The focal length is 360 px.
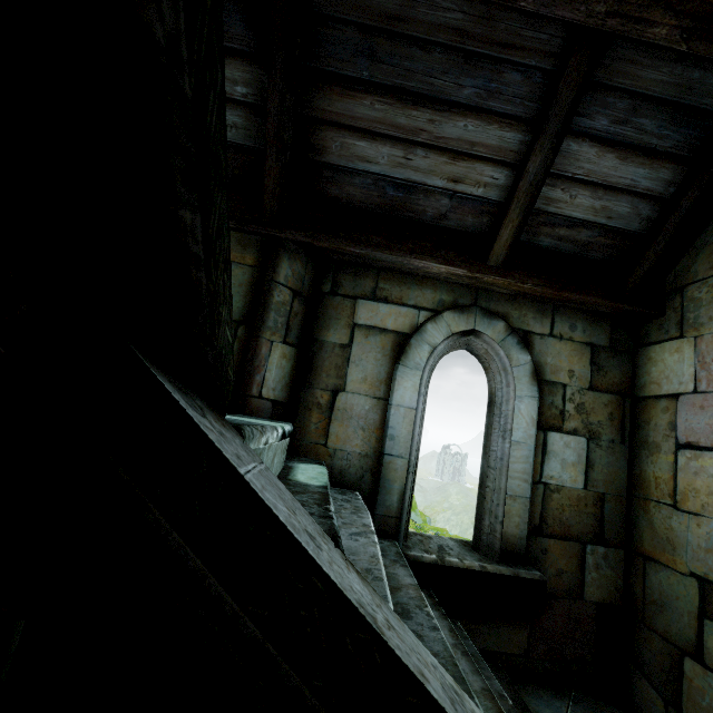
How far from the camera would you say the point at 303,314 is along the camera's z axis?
3.09m

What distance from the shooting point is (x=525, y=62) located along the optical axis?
235cm

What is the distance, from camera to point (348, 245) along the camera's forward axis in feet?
9.64

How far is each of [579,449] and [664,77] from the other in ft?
9.19

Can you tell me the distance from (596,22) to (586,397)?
2.70m

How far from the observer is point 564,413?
323cm

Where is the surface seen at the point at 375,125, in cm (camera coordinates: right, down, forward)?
(14, -169, 261)

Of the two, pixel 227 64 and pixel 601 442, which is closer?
pixel 227 64

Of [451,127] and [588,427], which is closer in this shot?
[451,127]

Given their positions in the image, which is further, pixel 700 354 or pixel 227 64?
pixel 700 354

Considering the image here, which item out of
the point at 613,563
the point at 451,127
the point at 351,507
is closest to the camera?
the point at 351,507

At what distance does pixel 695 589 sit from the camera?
2.49 m

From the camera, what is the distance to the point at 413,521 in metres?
43.7

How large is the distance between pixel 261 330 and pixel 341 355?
28.8 inches

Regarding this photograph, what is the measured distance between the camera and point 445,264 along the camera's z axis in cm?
299

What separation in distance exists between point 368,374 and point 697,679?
9.96 feet

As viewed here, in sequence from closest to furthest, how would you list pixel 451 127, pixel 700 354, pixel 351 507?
pixel 351 507 → pixel 451 127 → pixel 700 354

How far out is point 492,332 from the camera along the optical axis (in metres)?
3.26

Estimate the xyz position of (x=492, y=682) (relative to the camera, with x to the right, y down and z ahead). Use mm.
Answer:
(809, 1932, 2113)

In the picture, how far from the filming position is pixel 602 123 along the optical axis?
2.52m

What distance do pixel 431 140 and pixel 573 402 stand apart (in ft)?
8.35

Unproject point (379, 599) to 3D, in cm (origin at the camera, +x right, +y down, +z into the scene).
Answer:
(7, 69, 102)

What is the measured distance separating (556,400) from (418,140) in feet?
8.18
